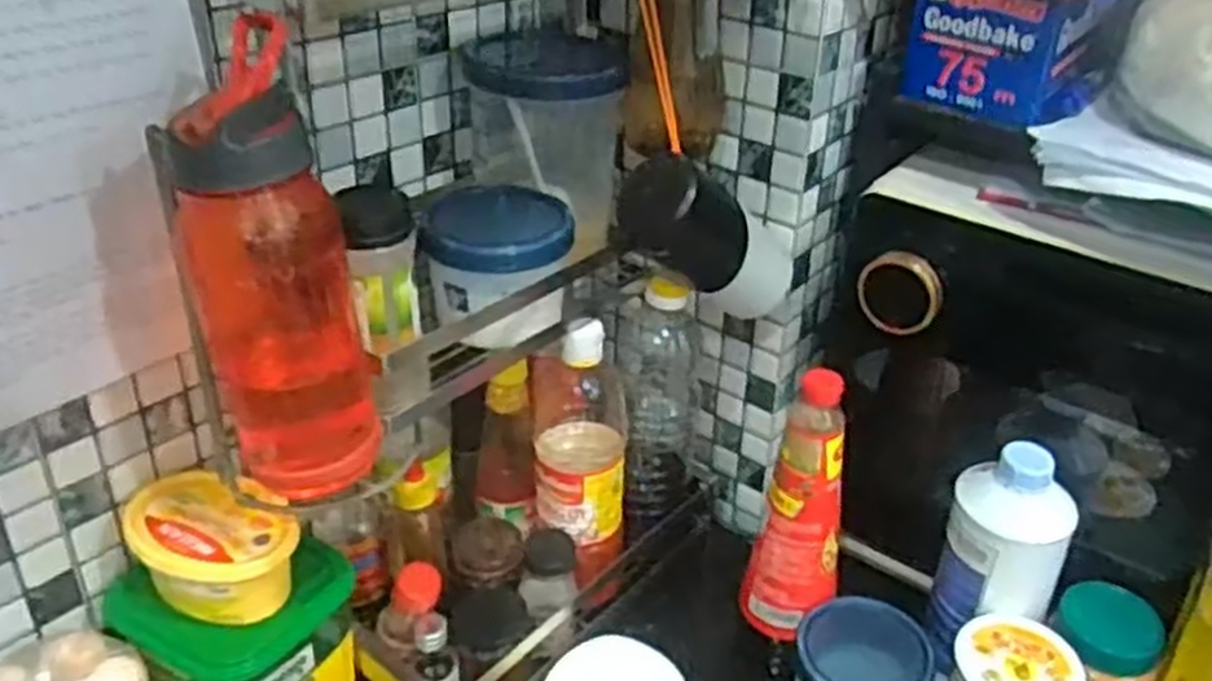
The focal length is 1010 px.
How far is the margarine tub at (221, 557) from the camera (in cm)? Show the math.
Edge pixels: (121, 534), (301, 534)
Actual size ≈ 11.4 cm
Apparent size = 301 - 121 = 180 px
Distance from the camera = focal length * actual size / apparent size = 1010 * 11.4 / 180 = 64.0 cm
